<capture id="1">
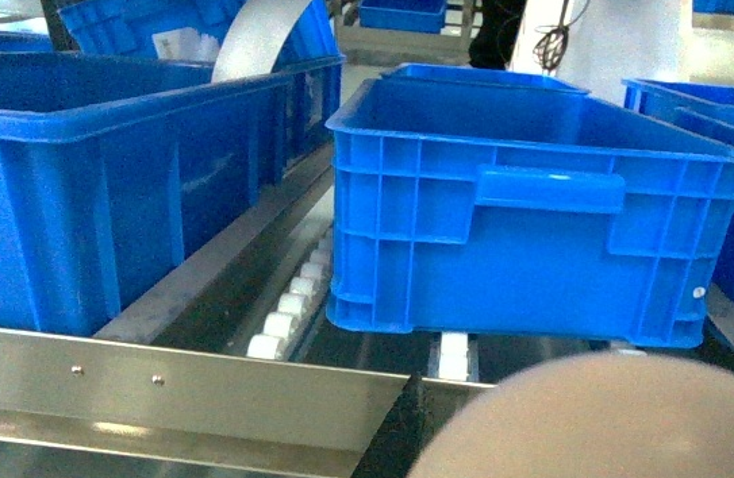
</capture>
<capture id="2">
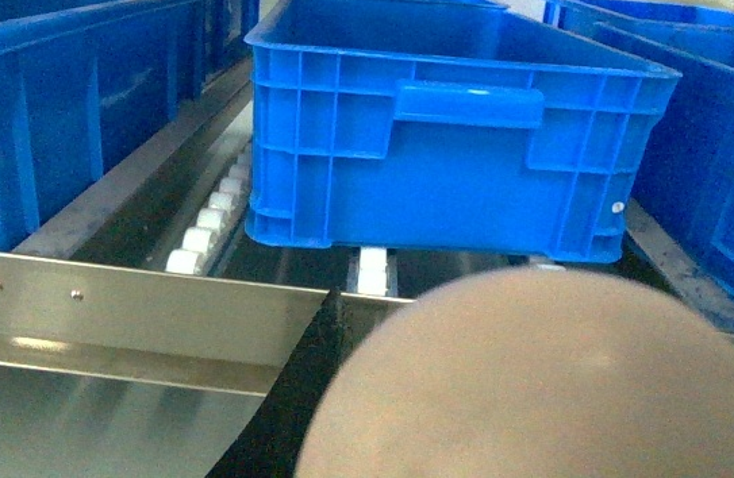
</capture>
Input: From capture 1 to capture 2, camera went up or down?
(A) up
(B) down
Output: B
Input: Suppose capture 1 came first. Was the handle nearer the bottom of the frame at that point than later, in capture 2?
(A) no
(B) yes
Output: B
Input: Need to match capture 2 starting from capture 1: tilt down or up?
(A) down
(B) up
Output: A
